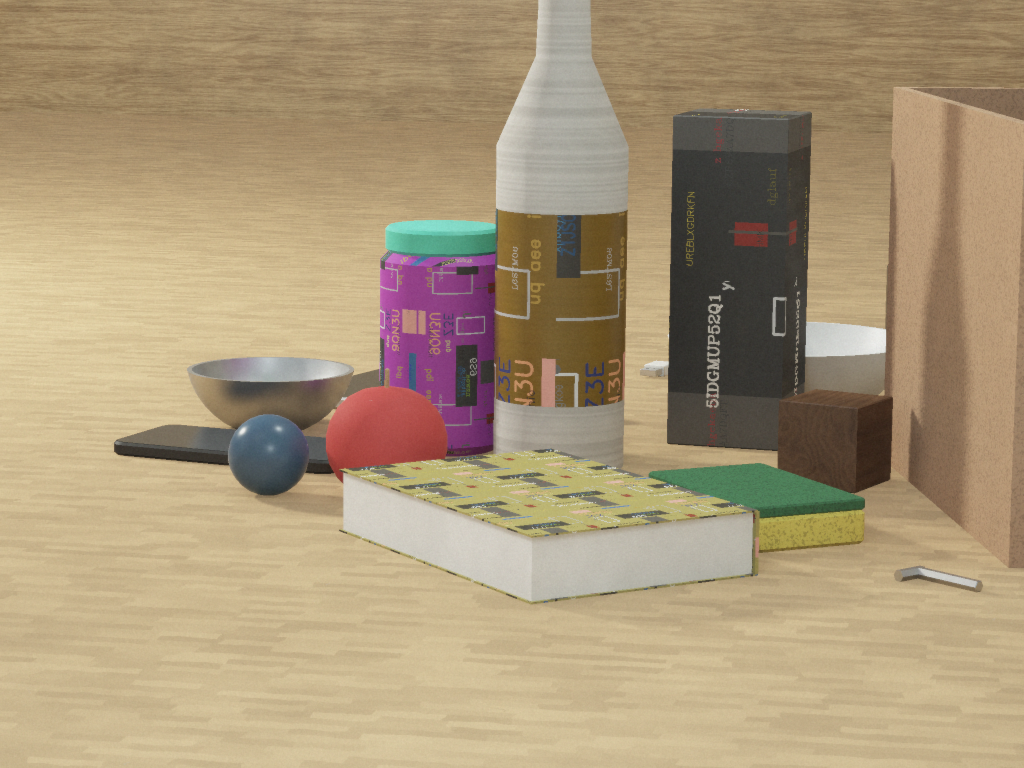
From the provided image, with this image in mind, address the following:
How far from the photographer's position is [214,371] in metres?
1.923

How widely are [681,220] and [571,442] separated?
0.561ft

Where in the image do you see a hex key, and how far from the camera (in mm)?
(938, 578), 1481 mm

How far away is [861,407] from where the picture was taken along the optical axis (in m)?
1.704

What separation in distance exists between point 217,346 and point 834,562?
2.665 feet

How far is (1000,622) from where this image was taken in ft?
4.606

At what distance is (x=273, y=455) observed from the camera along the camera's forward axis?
1659mm

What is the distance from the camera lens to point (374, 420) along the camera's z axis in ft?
5.396

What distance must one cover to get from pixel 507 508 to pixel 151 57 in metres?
3.187

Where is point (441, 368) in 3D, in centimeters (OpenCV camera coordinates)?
(-4.1, -0.9, 179.1)

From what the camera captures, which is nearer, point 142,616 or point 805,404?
point 142,616

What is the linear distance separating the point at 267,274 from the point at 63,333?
1.303 feet

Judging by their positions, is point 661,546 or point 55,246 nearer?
point 661,546

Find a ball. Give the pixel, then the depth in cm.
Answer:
(268,454), 165.8 cm

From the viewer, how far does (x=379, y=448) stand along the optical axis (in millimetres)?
1642

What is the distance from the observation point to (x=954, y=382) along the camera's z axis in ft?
5.355

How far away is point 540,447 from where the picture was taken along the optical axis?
1747 mm

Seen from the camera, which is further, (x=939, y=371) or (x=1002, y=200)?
(x=939, y=371)

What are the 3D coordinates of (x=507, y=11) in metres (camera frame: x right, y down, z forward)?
(-0.007, -0.545, 4.471)
